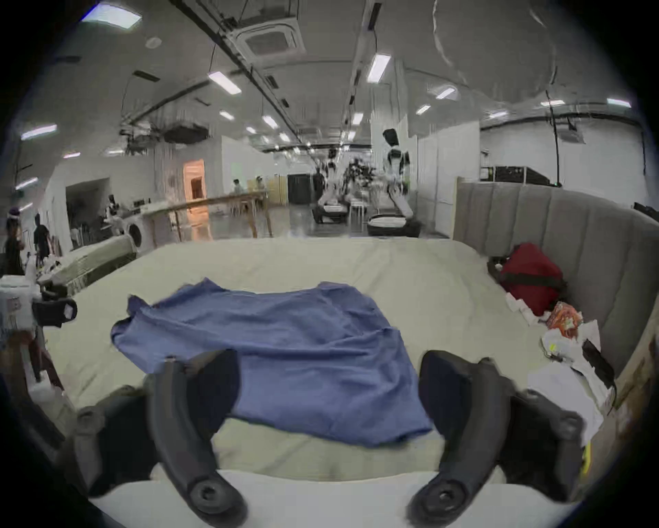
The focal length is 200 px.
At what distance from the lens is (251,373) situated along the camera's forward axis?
0.26 metres

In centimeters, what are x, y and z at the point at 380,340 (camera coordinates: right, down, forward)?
(8.7, 13.0, 30.8)

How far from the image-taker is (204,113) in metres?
5.47

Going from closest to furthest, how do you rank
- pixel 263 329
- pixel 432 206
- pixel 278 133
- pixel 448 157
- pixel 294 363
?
1. pixel 294 363
2. pixel 263 329
3. pixel 448 157
4. pixel 432 206
5. pixel 278 133

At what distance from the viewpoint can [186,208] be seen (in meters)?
1.77

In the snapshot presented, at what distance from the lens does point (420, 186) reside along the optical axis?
339.5 cm

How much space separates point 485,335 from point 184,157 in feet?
30.05

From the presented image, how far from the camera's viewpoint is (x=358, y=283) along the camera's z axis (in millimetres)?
554

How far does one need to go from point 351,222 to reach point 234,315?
3690 millimetres

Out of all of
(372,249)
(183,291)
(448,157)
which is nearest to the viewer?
(183,291)

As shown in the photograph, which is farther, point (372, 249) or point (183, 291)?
point (372, 249)

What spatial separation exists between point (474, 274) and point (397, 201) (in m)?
2.06

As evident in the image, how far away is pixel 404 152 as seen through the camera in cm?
207.0

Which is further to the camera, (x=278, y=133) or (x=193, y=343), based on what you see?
(x=278, y=133)

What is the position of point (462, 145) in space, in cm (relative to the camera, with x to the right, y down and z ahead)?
(185.2, -165.1, 196.6)

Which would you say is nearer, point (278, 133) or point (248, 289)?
point (248, 289)

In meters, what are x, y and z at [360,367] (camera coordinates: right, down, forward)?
(0.046, 0.152, 0.260)

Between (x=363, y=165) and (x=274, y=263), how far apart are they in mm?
1926

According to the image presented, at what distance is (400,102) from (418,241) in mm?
6055

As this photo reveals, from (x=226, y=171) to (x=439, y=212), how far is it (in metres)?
6.93

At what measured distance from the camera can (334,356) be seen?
0.28m

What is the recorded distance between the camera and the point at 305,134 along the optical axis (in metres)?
6.93

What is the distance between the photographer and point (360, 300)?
0.42 m
